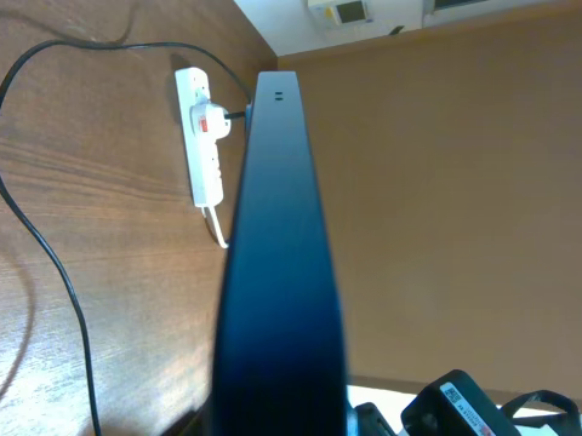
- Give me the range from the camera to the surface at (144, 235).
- 48.7 cm
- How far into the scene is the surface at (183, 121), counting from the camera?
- 57.7 cm
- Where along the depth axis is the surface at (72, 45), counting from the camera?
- 38.8 cm
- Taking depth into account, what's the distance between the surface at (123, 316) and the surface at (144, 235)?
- 10.1 cm
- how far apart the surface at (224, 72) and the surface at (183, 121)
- 19.7 cm
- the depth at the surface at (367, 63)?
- 94.8 cm
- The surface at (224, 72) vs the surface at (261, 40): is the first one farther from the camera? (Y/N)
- N
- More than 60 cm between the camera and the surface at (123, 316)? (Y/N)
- N
